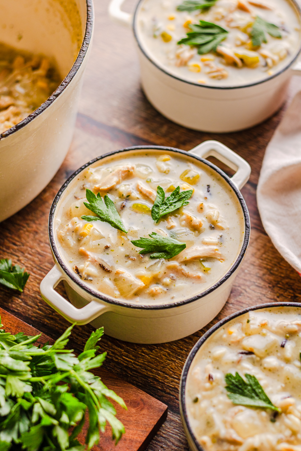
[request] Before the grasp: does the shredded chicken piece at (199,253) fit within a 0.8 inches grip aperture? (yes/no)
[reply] Yes
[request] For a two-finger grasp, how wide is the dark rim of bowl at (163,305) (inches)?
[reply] 5.2 inches
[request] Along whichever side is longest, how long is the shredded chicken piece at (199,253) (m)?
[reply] 0.029 meters
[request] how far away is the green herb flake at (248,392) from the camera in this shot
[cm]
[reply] 40.3 centimeters
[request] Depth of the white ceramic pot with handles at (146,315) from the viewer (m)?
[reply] 0.428 meters
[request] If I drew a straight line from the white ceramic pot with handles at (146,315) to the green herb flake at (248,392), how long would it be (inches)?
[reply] 3.1 inches
